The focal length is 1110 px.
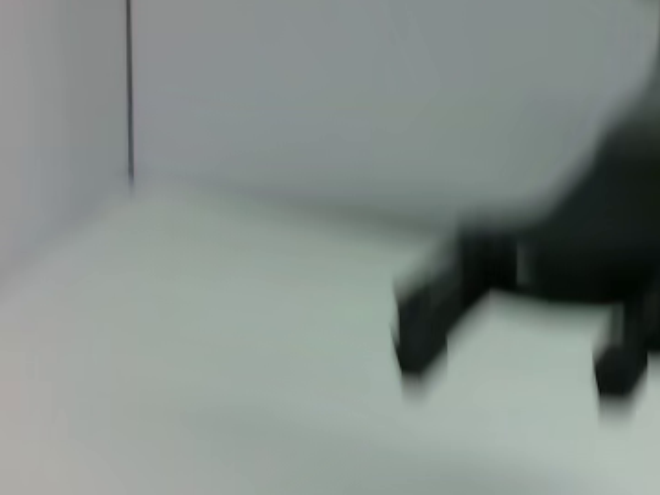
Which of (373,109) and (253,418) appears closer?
(253,418)

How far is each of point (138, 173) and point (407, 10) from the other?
25.0cm

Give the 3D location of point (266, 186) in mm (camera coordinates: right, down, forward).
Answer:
(-49, -48, 878)

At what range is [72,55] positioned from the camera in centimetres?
78.1

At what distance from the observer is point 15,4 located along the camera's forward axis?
0.71 m

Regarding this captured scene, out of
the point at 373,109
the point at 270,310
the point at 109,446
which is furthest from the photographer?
the point at 373,109

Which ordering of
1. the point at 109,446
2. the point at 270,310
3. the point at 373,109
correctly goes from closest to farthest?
the point at 109,446 < the point at 270,310 < the point at 373,109

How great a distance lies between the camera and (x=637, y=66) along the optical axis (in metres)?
0.78

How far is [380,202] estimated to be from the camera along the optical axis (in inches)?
34.06

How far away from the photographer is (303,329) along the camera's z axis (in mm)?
660

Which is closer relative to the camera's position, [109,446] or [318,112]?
[109,446]

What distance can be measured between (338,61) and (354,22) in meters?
0.03

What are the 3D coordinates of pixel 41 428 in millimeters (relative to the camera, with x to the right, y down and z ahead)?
(-145, 91, 563)

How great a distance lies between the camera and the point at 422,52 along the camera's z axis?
80.4cm

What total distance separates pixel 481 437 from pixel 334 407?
8.0 cm

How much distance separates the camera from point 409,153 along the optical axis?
2.751 ft

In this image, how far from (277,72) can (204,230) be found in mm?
150

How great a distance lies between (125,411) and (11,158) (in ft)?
0.75

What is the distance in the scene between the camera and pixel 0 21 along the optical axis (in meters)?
0.69

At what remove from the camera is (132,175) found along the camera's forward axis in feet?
2.91

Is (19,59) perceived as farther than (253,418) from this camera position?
Yes

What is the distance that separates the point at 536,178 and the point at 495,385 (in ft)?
0.81

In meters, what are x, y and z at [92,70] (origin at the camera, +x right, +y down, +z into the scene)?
(-0.168, -0.126, 0.809)
